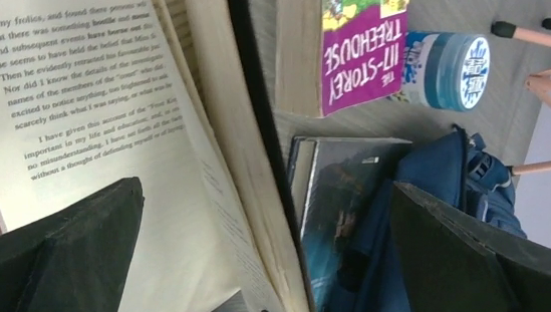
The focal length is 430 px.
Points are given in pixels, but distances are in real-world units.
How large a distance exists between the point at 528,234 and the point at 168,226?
79.6 centimetres

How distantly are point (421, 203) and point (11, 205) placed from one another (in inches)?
6.55

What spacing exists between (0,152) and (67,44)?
0.174ft

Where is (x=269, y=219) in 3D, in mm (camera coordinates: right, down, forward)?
(-2, 21, 147)

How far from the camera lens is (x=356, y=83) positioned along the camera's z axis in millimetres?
305

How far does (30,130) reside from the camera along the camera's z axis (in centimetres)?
18.2

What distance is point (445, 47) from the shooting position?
1.112 ft

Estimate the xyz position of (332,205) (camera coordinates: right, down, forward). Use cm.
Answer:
(4.3, 3.7, 33.1)

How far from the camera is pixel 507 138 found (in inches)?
28.19

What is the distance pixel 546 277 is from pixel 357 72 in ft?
0.82

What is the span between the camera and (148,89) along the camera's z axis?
0.713 ft

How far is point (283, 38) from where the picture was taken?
271mm

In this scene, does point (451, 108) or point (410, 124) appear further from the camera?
point (410, 124)

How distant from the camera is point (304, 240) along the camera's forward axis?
316 mm

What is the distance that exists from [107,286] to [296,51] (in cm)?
18.9

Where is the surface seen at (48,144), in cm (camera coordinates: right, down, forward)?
(-10.0, -0.5, 18.9)

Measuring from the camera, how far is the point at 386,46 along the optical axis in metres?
0.33

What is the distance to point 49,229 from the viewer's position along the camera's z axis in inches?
3.75

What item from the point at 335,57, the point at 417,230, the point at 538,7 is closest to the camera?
the point at 417,230

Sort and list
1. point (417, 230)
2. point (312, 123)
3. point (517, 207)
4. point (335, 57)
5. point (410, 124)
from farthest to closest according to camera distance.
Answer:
point (517, 207) → point (410, 124) → point (312, 123) → point (335, 57) → point (417, 230)

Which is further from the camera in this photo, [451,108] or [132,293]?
[451,108]

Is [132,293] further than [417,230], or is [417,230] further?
[132,293]

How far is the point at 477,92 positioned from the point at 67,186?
1.055 ft
